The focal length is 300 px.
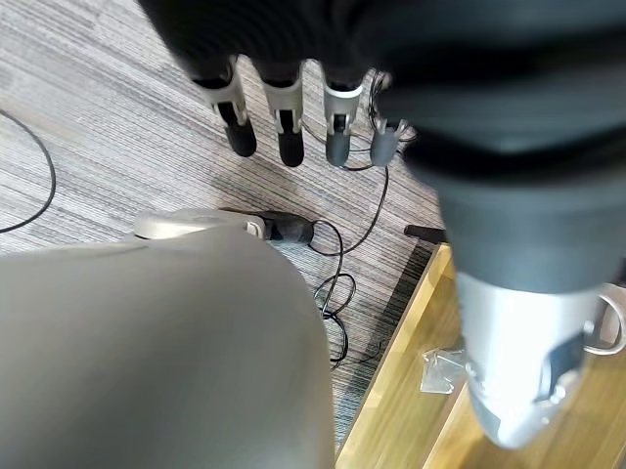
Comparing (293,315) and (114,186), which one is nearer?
(293,315)

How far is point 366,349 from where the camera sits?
0.68m

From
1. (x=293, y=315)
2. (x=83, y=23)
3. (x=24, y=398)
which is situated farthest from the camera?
(x=83, y=23)

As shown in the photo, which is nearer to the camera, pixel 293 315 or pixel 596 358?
pixel 293 315

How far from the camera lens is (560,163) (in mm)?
63

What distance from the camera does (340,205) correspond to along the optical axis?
610mm

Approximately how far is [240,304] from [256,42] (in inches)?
3.26

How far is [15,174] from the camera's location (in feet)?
1.57

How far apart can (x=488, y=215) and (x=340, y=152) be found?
0.13 metres

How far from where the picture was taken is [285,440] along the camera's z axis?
0.09 meters

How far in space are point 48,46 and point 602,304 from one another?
89.1 centimetres

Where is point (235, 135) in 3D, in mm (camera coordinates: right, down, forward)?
(-43, -60, 156)

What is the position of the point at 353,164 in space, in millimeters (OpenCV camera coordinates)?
(68, -174, 603)

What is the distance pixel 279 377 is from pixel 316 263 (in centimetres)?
51.8

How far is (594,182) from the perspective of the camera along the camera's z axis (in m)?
0.06

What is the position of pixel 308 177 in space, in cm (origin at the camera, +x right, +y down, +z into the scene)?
(-2.1, -14.5, 58.6)

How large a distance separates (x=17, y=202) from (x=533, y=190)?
2.219 ft

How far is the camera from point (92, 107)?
0.49 m

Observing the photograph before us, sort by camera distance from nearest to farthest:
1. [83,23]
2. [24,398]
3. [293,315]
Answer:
[24,398], [293,315], [83,23]

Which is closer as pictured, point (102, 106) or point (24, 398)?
point (24, 398)

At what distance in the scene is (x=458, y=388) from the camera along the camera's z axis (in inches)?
17.05

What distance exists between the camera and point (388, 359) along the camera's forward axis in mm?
584

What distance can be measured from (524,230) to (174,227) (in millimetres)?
252
